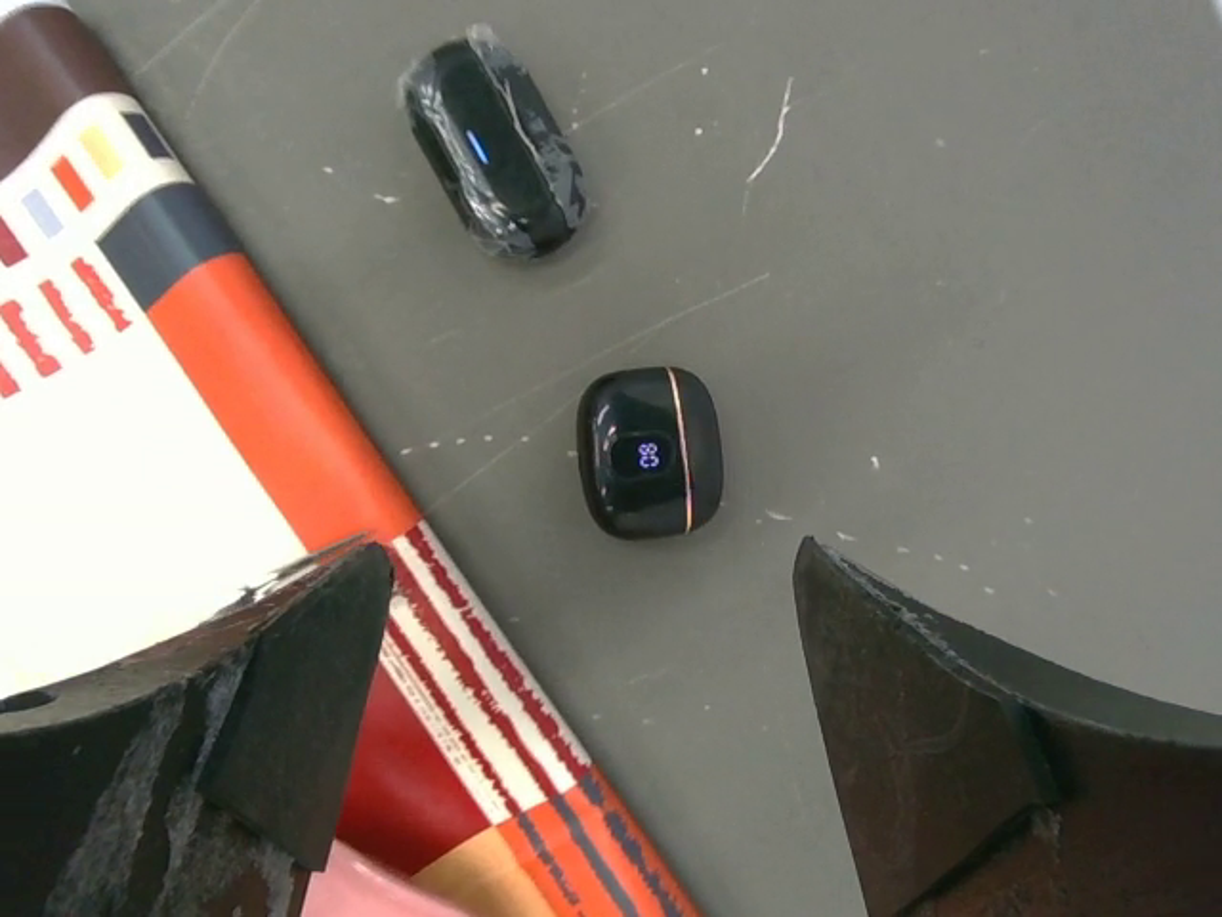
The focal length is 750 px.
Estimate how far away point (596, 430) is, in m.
0.227
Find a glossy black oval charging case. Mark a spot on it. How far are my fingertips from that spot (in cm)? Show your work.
Where the fingertips would meet: at (592, 566), depth ≈ 14.9 cm
Glossy black oval charging case: at (646, 421), depth ≈ 22.7 cm
Forward = object depth - fingertip depth = 22.7 - 14.9 = 7.8 cm
Right of the fingertips ≈ 1.4 cm
Down from the fingertips ≈ -3.3 cm
Straight-line distance = sqrt(forward^2 + right^2 + down^2) = sqrt(7.8^2 + 1.4^2 + (-3.3)^2) = 8.6 cm
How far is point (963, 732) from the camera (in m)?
0.082
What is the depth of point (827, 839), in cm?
26.5
